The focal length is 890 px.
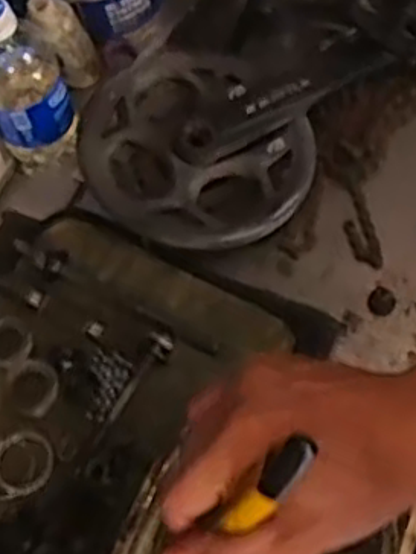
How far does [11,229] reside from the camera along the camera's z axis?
705 millimetres

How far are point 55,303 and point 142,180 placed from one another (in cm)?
11.3

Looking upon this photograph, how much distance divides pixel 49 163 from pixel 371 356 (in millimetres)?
304

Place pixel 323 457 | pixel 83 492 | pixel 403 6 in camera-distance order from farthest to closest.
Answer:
pixel 403 6
pixel 83 492
pixel 323 457

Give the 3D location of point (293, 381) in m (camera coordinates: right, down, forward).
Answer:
(0.039, 0.046, 0.417)

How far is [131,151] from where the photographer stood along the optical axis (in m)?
0.68

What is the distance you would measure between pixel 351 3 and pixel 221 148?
0.17m

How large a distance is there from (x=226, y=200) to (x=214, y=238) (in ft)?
0.18

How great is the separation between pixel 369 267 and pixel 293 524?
0.28 meters

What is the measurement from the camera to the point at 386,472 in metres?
0.40

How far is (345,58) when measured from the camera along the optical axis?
73.2 centimetres

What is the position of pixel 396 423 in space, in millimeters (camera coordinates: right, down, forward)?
(82, 62, 401)

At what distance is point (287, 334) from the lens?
633 millimetres

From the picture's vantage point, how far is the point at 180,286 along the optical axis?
657 mm

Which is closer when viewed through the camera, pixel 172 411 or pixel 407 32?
pixel 172 411

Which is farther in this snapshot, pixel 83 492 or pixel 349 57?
pixel 349 57

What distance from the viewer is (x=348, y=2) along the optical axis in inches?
28.33

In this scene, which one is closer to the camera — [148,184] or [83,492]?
[83,492]

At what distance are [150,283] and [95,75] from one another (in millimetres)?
213

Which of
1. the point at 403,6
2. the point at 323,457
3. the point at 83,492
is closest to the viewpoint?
the point at 323,457

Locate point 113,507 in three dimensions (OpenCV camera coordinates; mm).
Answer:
(-59, 143, 600)

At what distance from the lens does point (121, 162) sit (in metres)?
0.68

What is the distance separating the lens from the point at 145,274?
0.67 metres
